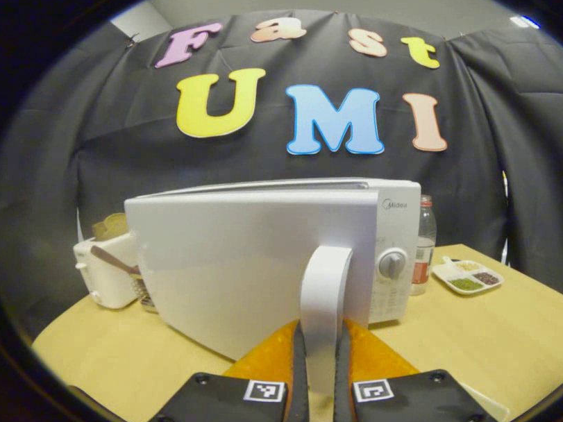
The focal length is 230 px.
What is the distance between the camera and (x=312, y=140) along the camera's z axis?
782 millimetres

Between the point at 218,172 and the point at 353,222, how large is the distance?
2.342 feet

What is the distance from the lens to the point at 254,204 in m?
0.150

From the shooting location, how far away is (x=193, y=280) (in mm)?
209

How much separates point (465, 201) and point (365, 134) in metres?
0.579

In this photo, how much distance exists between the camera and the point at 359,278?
0.411ft

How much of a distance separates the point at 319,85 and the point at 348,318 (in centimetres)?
91.6

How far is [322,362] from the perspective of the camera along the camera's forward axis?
110 mm

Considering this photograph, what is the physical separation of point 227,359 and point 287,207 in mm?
316

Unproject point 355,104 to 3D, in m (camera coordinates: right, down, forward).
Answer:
(0.276, -0.496, 0.767)

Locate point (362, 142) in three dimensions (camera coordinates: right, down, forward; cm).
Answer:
(30.4, -30.8, 78.7)

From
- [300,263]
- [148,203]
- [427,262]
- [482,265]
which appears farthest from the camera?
[482,265]

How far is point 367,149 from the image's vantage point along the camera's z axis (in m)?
0.791

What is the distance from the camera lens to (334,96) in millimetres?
763

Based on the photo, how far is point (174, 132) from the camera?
72.5 cm

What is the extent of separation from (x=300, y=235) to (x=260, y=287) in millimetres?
62

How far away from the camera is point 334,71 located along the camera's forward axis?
0.749 metres

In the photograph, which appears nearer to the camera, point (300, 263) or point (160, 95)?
point (300, 263)

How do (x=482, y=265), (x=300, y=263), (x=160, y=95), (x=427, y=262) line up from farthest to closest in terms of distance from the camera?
(x=160, y=95) → (x=482, y=265) → (x=427, y=262) → (x=300, y=263)

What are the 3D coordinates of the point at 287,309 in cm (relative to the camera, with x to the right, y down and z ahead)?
(0.2, 8.5, 15.3)

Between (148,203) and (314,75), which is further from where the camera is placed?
(314,75)

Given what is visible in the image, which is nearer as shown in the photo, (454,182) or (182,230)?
(182,230)

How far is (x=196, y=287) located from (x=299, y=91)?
83.9 cm
